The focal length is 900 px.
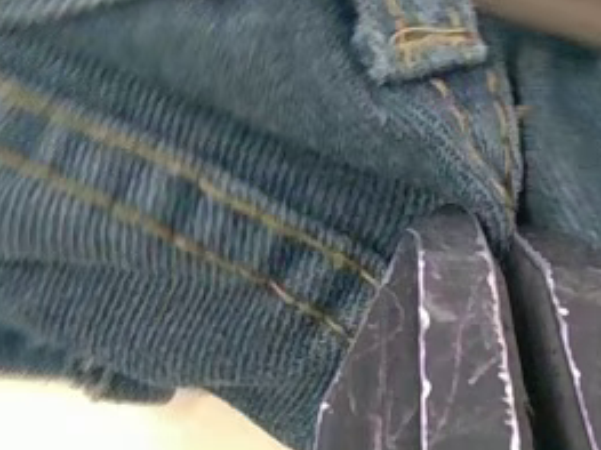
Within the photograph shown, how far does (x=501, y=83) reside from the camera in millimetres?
101

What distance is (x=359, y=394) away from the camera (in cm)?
7.0

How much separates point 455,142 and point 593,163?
16 mm

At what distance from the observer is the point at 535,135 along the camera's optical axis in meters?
0.102

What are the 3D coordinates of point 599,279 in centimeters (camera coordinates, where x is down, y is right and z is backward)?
(0.5, 2.7, -7.9)

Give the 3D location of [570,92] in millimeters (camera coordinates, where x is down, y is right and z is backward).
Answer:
(-16, 32, -102)

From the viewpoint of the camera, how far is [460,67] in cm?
10.1

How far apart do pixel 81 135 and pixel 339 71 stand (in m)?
0.033

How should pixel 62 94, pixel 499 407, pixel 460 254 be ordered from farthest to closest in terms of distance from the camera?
1. pixel 62 94
2. pixel 460 254
3. pixel 499 407

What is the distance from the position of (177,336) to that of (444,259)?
0.043 meters

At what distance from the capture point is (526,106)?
0.337ft

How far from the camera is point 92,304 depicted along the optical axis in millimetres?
118

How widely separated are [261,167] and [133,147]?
0.016 meters

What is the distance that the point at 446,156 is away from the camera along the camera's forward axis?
0.099 m

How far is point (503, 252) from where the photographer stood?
0.094 meters

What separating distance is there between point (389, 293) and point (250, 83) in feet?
0.128

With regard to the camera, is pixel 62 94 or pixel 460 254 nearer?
pixel 460 254

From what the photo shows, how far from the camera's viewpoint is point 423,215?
3.77 inches

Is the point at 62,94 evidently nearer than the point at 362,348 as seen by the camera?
No

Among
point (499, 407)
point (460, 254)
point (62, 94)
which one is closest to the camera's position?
point (499, 407)

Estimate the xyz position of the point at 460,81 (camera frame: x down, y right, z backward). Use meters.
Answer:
(-0.017, 0.018, -0.101)

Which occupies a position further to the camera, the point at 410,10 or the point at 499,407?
the point at 410,10
